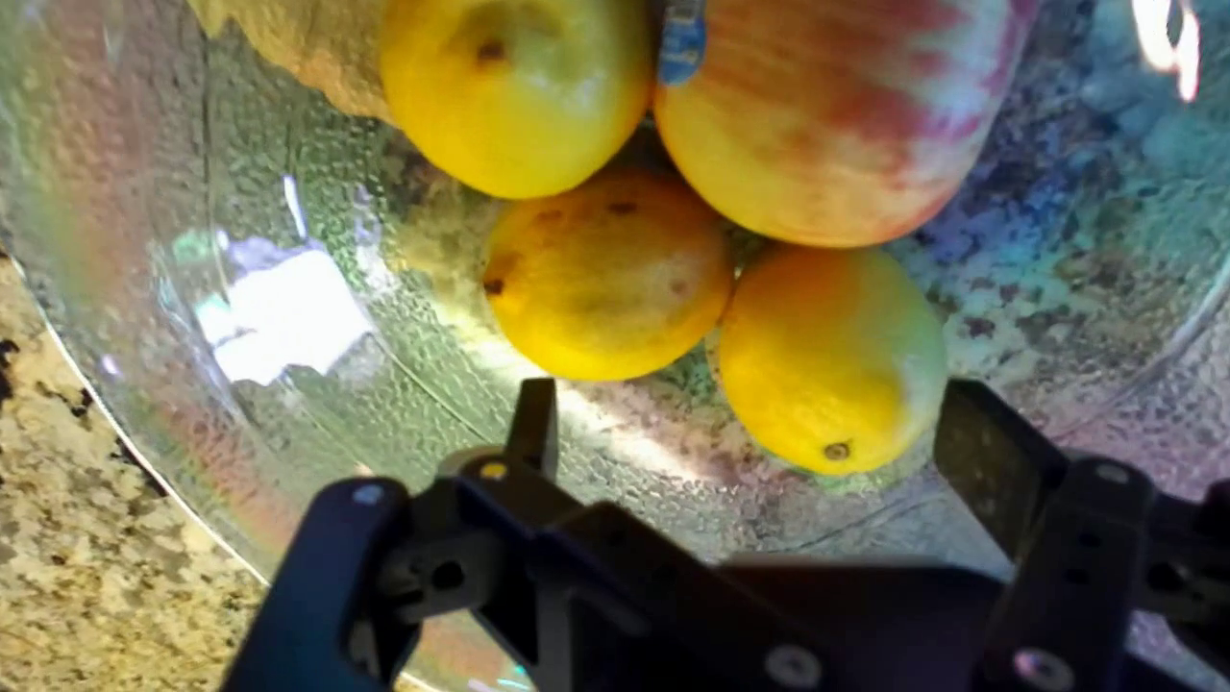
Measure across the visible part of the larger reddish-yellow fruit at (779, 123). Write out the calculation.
True size: about 6.4 cm
Edges: (657, 123), (991, 123)
Apparent size = 991 - 657 = 334 px
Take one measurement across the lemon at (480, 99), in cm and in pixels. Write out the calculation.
True size: about 5.6 cm
Edges: (386, 99), (650, 99)
Apparent size = 650 - 386 = 264 px
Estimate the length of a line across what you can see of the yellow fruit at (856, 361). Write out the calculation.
True size: about 5.6 cm
Edges: (717, 355), (946, 365)
Apparent size = sqrt((946 - 717)^2 + (365 - 355)^2) = 229 px
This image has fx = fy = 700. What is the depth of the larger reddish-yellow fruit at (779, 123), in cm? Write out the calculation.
Distance from the camera = focal length * true size / apparent size = 700 * 6.4 / 334 = 13.4 cm
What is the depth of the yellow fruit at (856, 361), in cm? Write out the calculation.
Distance from the camera = focal length * true size / apparent size = 700 * 5.6 / 229 = 17.1 cm
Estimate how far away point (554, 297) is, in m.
0.168
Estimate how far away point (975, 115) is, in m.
0.125
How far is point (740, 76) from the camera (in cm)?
13.0
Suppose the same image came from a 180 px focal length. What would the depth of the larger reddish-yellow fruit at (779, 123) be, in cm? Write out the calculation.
Distance from the camera = focal length * true size / apparent size = 180 * 6.4 / 334 = 3.4 cm
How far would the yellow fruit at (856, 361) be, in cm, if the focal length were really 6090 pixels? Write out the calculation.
Distance from the camera = focal length * true size / apparent size = 6090 * 5.6 / 229 = 148.9 cm
